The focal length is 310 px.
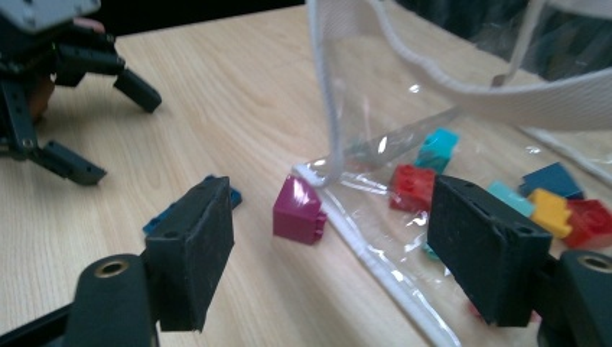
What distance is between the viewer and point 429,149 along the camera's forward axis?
25.1 centimetres

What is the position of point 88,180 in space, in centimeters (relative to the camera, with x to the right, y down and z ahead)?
(-15.8, 0.5, 22.7)

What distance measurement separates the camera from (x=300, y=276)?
203mm

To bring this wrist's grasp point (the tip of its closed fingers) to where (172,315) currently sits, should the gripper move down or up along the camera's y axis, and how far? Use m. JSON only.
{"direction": "down", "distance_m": 0.023}

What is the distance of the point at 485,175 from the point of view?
0.911 ft

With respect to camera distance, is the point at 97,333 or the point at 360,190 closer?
the point at 97,333

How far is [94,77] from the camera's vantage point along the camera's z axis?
33.6 cm

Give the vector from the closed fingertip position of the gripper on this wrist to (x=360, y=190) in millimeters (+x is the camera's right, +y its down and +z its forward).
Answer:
(35, 7, 140)

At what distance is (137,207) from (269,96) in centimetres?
17.4

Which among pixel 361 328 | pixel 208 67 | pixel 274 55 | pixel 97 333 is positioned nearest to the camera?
pixel 97 333

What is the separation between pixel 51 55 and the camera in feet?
0.75

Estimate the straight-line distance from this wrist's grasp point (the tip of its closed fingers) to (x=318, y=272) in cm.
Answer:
11.0

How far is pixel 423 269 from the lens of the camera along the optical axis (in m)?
0.21

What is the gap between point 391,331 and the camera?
0.604 ft

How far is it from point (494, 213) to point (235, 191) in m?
0.19

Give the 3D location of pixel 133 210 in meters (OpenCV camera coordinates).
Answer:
(-0.125, 0.027, 0.228)

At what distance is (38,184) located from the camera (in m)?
0.24

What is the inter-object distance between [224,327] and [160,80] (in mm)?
275

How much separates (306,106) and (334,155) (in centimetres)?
14.2

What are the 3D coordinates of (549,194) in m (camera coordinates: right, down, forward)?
(0.175, 0.015, 0.224)

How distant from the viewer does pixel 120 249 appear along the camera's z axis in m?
0.21

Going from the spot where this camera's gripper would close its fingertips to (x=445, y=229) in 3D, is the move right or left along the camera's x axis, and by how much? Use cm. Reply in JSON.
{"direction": "right", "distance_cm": 3.0}

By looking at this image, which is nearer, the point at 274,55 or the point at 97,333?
the point at 97,333

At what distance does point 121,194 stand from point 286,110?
0.548ft

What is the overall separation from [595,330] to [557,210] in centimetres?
21.5

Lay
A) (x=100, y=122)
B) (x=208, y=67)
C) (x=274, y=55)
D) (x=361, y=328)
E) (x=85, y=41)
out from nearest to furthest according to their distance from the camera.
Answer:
(x=361, y=328) < (x=85, y=41) < (x=100, y=122) < (x=208, y=67) < (x=274, y=55)

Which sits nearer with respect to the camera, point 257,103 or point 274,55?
point 257,103
